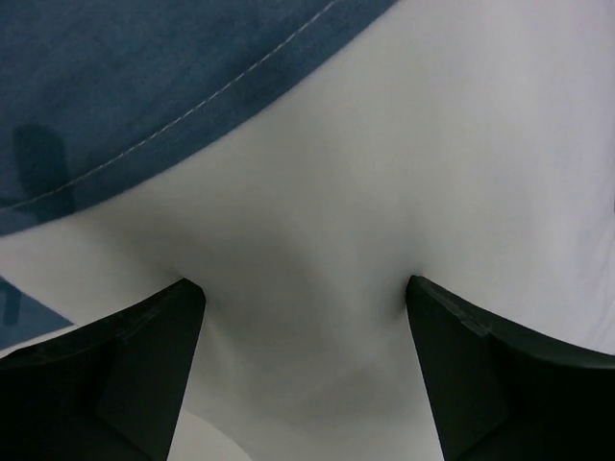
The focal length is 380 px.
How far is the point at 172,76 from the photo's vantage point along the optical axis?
0.106 m

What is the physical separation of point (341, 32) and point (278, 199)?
5.2 centimetres

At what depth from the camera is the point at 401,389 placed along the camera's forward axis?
0.172 meters

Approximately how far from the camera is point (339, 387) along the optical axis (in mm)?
163

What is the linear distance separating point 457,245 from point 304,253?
63mm

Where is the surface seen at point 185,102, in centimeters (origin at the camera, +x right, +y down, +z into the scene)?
(-3.4, -3.7, 10.9)

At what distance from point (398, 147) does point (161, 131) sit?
0.075 m

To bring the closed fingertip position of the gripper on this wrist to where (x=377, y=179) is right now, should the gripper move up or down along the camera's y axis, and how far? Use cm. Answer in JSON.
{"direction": "up", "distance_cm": 3.7}

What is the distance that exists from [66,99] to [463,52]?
0.404 feet

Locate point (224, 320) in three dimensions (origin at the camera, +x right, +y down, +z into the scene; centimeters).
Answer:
(-3.0, 3.5, 14.4)

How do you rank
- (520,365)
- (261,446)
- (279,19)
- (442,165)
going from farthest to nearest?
(261,446)
(442,165)
(279,19)
(520,365)

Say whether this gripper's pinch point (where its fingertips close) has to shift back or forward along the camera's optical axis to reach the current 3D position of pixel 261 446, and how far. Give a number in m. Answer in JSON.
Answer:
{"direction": "forward", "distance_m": 0.043}

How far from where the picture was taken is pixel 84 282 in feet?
0.454

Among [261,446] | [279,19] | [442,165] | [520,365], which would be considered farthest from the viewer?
[261,446]

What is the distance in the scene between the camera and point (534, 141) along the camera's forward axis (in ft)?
0.483

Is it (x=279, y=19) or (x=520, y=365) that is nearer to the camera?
(x=520, y=365)

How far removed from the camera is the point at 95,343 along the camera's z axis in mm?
79

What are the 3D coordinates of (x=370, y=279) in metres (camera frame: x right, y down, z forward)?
(0.024, 0.018, 0.139)

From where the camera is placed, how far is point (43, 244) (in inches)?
5.06

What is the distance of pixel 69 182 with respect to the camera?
0.382 feet

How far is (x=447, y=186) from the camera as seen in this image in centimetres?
13.7

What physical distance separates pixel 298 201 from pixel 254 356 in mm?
71

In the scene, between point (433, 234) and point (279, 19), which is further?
point (433, 234)

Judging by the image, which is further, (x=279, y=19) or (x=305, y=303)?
(x=305, y=303)

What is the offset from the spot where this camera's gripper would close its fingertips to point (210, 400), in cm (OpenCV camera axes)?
(-4.3, 5.8, 2.4)

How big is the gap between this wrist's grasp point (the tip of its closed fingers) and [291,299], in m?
0.014

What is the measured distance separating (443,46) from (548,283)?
124mm
